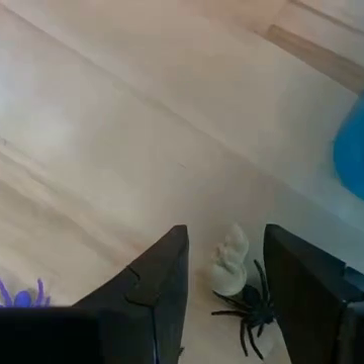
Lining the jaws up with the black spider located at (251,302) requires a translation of 0.4 inches to the right and 1.3 inches down.
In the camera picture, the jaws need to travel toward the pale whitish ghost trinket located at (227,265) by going down.
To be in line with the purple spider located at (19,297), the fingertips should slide 3.3 inches to the left.
